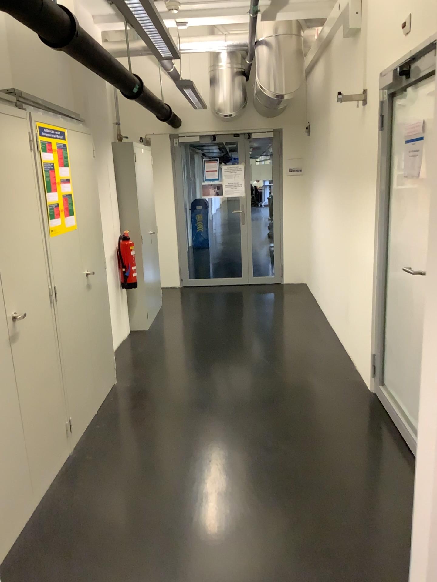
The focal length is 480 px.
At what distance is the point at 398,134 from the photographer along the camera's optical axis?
2.73m

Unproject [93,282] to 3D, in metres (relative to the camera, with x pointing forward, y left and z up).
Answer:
(3.41, 0.87, 0.02)

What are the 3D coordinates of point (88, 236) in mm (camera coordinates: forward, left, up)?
(3324, 883, 331)

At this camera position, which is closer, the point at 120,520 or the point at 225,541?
the point at 225,541

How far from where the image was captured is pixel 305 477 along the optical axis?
2.51 metres

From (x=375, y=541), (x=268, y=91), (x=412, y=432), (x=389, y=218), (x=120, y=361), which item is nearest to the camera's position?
(x=375, y=541)

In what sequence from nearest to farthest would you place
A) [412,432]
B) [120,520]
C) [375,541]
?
[375,541] → [120,520] → [412,432]

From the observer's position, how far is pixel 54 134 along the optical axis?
8.92 feet

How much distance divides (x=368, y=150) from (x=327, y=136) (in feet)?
5.03

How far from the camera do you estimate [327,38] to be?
3.88 m

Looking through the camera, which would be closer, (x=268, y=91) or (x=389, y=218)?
(x=389, y=218)

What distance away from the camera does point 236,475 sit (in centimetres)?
255

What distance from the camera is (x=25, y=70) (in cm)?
322

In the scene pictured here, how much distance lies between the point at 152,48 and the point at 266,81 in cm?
220

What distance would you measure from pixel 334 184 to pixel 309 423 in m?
2.35

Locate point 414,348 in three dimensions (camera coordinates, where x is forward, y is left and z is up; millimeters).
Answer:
(2693, -1093, -352)

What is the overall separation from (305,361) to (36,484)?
235 centimetres

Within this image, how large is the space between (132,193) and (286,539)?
3.62 metres

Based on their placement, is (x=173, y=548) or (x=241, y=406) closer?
(x=173, y=548)

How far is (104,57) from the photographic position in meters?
2.79

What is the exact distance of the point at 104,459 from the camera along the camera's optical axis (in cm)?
274

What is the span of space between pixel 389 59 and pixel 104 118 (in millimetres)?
2379

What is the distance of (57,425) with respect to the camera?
103 inches
